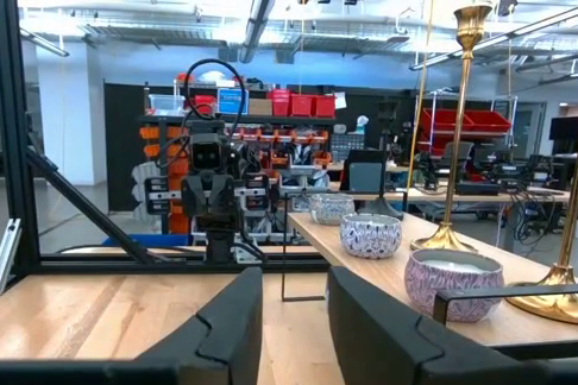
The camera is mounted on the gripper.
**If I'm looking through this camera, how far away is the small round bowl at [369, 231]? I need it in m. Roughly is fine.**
approximately 0.37 m

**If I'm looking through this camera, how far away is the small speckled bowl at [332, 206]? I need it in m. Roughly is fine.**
approximately 0.51 m

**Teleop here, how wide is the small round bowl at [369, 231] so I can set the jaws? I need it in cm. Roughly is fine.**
approximately 6 cm

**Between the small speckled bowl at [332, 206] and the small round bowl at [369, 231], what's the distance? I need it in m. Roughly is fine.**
approximately 0.14 m

